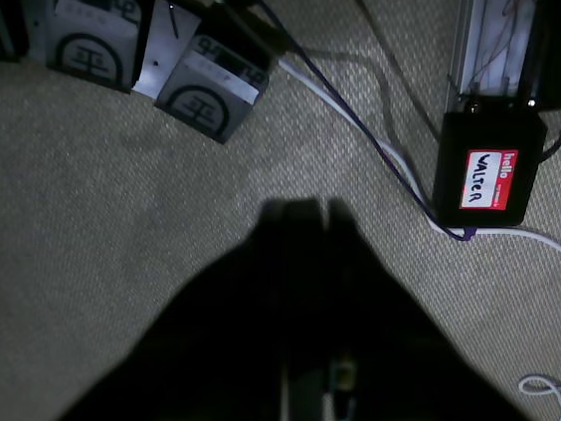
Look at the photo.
**Question:** Point to a labelled box. It may not be in the frame, in which case answer "skip".
**Answer:** (486,174)

